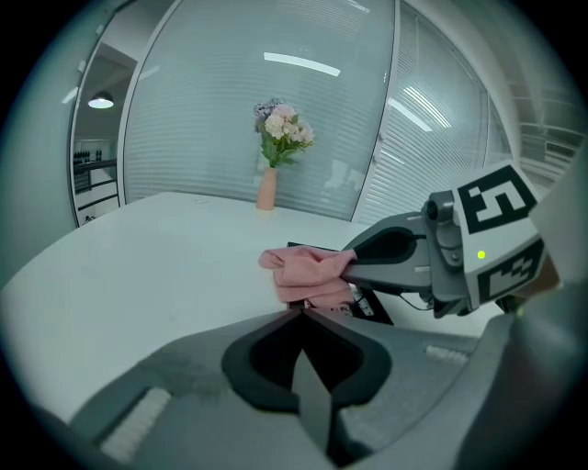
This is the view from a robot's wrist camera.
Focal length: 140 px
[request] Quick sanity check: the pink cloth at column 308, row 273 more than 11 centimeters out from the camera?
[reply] Yes
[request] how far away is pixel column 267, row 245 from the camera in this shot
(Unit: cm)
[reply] 23.3 centimeters
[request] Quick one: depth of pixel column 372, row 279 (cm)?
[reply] 12.1 centimeters
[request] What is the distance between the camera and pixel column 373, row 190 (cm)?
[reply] 52.3 centimeters
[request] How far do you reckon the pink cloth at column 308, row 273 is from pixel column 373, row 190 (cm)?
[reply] 54.4 centimeters
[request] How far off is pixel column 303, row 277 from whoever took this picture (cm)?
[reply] 14.1 centimeters
